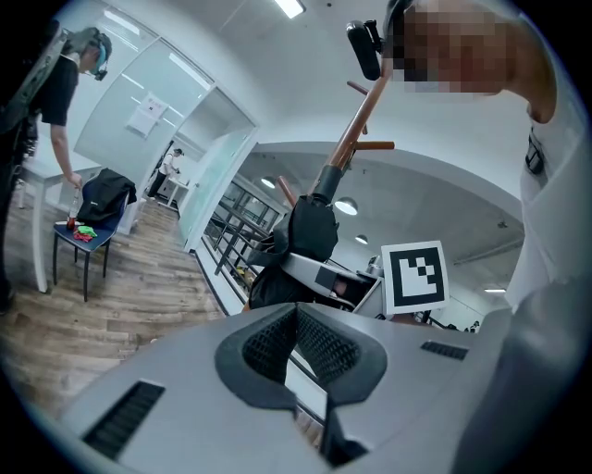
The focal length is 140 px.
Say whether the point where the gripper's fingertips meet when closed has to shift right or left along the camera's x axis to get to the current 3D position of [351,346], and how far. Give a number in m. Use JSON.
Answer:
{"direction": "right", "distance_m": 0.020}

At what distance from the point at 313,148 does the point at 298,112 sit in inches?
36.89

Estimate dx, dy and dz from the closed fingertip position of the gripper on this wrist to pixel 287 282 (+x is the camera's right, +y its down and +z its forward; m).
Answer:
(-0.018, 0.009, 0.069)

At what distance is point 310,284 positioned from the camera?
16.0 centimetres

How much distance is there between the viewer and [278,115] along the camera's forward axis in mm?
1964

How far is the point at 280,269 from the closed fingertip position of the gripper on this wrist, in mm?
77

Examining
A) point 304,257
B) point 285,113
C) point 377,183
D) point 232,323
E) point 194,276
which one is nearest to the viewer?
point 232,323

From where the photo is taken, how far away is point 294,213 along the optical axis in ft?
0.65

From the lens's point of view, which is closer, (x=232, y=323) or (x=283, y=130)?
(x=232, y=323)

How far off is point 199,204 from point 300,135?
190.7cm

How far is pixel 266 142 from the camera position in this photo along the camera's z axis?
6.298ft

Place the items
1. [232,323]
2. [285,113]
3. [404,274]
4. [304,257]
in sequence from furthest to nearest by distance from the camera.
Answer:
1. [285,113]
2. [304,257]
3. [404,274]
4. [232,323]

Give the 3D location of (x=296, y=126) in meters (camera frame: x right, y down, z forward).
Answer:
(0.026, -1.561, 1.689)

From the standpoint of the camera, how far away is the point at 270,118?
1917mm

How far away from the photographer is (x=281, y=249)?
179 millimetres

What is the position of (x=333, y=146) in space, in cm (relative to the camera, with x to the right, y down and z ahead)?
(42.8, -98.6, 136.0)

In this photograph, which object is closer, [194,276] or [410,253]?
[410,253]

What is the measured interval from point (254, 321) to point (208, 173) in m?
2.93

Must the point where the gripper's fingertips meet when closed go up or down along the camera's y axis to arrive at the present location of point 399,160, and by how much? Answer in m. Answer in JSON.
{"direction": "up", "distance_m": 0.754}

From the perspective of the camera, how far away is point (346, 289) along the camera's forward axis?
148mm

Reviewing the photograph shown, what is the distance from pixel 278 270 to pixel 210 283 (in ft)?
6.10

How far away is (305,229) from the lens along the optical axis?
0.626ft

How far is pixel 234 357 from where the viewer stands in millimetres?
46

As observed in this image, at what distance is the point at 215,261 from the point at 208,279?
13.90 inches

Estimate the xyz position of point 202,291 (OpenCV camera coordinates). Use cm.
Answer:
(-109.8, 65.6, 141.9)

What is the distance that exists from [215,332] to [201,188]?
113.12 inches

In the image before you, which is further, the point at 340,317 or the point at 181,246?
the point at 181,246
